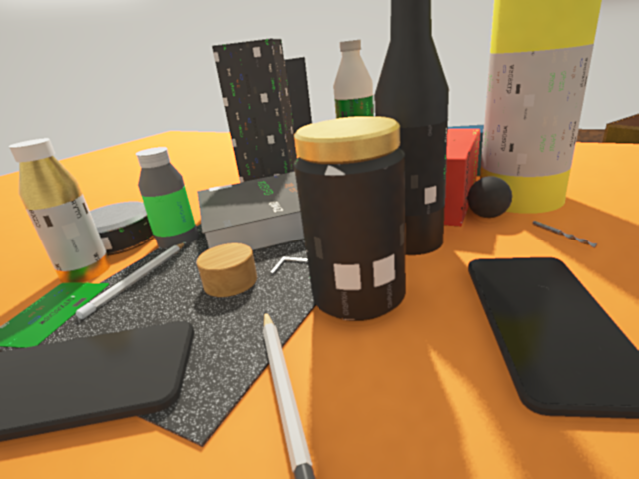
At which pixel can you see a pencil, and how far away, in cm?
(287,405), 20.5 cm

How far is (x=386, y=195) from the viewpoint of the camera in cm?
23.2

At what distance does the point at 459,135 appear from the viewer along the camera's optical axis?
0.448m

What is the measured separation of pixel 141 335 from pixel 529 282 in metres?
0.281

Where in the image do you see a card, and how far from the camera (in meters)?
[47,314], 0.324 meters

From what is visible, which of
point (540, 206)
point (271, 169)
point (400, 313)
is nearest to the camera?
point (400, 313)

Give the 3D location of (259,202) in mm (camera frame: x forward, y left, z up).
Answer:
(424, 66, 41)

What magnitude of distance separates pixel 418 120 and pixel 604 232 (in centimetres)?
21.0

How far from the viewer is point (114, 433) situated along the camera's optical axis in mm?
215

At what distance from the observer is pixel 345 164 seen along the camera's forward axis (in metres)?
0.223

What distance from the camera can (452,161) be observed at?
371mm

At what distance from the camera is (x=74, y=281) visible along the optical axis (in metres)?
0.373

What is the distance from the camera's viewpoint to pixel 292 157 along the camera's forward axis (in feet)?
1.844

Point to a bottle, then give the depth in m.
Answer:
(59, 213), 0.346 m

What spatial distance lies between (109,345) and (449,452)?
224 mm

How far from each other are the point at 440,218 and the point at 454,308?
0.097 meters

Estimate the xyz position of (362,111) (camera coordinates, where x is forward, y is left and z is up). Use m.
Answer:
(0.557, -0.062, 0.184)

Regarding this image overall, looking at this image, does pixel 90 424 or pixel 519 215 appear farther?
pixel 519 215

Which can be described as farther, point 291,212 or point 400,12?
point 291,212

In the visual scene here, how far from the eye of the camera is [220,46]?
18.84 inches
